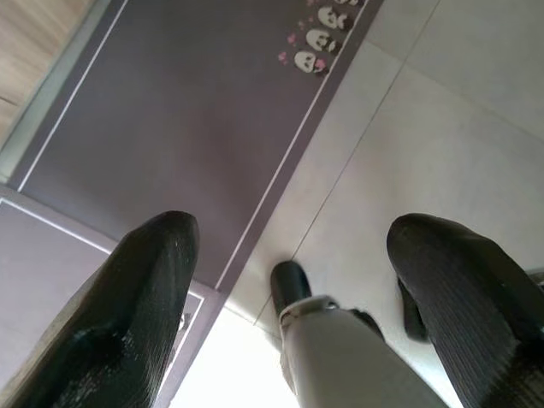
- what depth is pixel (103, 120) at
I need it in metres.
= 0.627
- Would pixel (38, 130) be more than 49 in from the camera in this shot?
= No.
